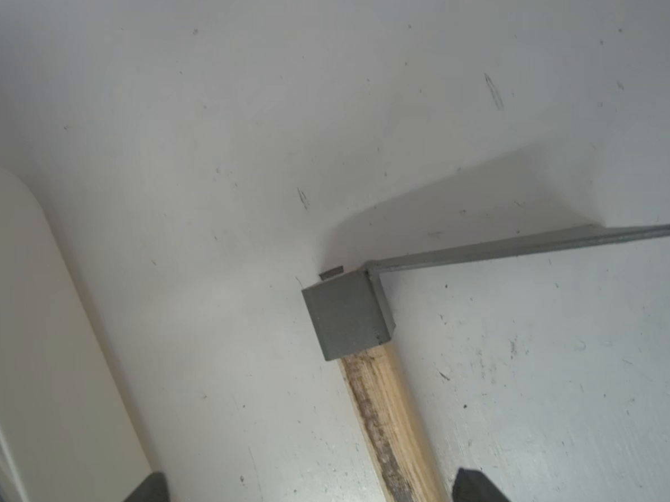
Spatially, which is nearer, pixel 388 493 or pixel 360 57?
pixel 388 493

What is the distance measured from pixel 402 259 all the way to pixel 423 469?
0.08 m

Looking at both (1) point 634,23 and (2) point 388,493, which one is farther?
(1) point 634,23

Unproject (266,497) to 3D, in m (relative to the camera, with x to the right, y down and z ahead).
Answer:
(-0.036, 0.120, 0.187)

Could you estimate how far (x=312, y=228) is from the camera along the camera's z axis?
0.19 meters

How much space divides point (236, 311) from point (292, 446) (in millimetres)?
70

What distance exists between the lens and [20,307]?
0.14 m

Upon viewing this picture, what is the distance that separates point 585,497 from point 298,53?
0.23 meters

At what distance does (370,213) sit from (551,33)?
0.350 ft

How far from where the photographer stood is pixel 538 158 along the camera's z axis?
187 millimetres

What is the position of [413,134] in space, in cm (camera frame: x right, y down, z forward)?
(3.6, -5.1, 18.9)

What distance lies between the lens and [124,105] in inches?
7.70

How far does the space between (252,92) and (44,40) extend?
0.426ft

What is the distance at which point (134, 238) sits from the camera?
19.3 cm

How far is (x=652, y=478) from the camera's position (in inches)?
7.15

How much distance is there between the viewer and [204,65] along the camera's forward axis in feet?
0.64

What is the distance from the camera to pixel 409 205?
0.19m

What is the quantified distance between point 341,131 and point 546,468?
0.569 ft

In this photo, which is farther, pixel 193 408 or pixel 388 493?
pixel 193 408

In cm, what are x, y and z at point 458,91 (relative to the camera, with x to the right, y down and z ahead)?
(5.5, -6.8, 18.9)

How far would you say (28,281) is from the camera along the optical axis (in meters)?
0.15
